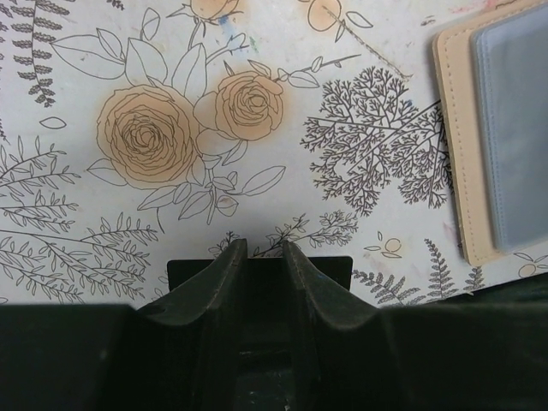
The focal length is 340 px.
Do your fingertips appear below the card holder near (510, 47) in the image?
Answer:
Yes.
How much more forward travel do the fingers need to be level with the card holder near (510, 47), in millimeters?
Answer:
Close to 39 millimeters.
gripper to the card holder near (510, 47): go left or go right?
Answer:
Confirmed: right.
